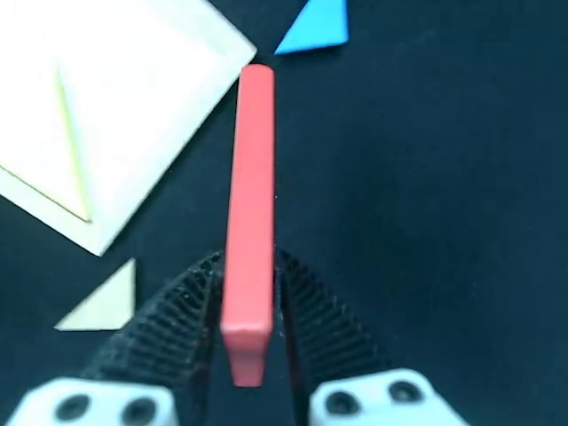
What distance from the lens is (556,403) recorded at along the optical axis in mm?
267

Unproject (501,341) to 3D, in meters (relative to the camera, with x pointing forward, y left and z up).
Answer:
(0.251, -0.138, -0.083)

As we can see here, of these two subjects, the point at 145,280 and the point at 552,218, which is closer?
the point at 145,280

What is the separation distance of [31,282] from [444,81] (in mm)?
234

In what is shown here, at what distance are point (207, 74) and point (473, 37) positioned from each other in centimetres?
14.4

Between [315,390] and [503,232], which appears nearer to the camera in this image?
[315,390]

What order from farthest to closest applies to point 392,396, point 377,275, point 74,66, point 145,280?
1. point 377,275
2. point 145,280
3. point 74,66
4. point 392,396

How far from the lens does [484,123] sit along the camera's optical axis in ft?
0.74

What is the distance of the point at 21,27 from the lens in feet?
0.58

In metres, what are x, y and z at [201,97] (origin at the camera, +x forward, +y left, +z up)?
(0.195, 0.037, 0.053)

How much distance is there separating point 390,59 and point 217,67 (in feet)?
0.29

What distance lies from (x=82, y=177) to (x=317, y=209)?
117 mm

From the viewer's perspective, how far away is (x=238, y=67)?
0.20 m

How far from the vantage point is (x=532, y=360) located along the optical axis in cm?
25.8

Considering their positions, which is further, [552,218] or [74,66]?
[552,218]

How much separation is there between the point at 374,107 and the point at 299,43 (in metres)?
0.05

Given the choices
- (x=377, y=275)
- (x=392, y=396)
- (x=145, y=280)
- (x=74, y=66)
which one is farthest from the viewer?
(x=377, y=275)

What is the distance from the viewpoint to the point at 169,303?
103mm

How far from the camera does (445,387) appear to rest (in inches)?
9.79

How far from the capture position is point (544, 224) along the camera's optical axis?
24.4 cm

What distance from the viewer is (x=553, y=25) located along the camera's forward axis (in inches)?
8.87

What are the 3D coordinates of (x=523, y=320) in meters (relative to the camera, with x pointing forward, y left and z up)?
(0.252, -0.152, -0.071)
